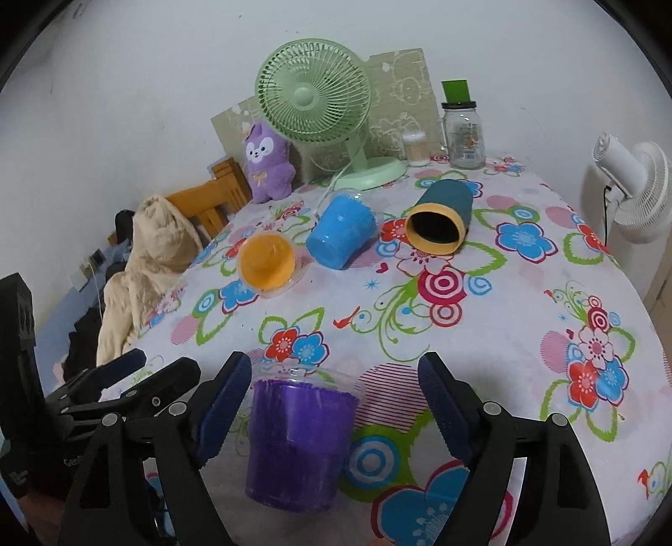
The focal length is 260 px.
**Question:** For the flowered tablecloth at pixel (483,336) and the surface at (196,84), whose distance to the camera is larger? Answer in JSON.
**Answer:** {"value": "surface at (196,84)"}

**Question:** Estimate how far the surface at (279,472) lies from the surface at (259,227) in the physical scene. (Unit: cm) Answer in JSON.
**Answer:** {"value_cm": 47.5}

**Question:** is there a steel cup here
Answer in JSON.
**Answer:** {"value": false}

**Question:** Compare the purple cup with the surface at (201,153): which one is closer to the camera? Answer in JSON.
**Answer:** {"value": "purple cup"}

**Question:** Guess how far the surface at (221,378) is from the lens. (Unit: cm) Answer in JSON.
**Answer:** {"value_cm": 9.0}

